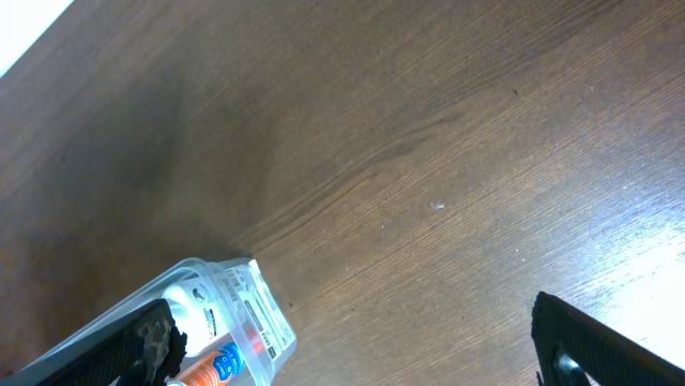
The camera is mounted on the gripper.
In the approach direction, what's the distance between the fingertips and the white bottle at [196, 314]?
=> 6 inches
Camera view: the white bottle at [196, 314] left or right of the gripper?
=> Left
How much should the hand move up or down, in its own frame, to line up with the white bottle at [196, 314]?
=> 6 inches down
